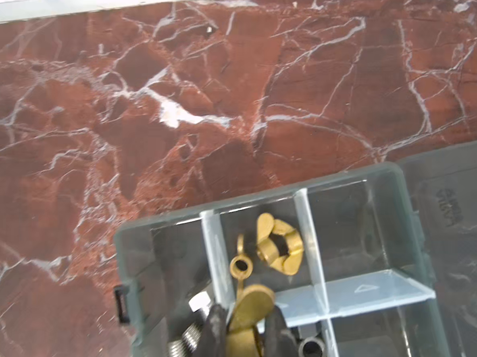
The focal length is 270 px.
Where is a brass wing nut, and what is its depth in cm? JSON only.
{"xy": [287, 263], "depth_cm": 21.0}
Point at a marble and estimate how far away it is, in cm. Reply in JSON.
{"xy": [42, 131], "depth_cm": 25.1}
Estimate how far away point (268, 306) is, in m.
0.096
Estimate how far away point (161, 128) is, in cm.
24.3
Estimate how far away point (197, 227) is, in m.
0.229
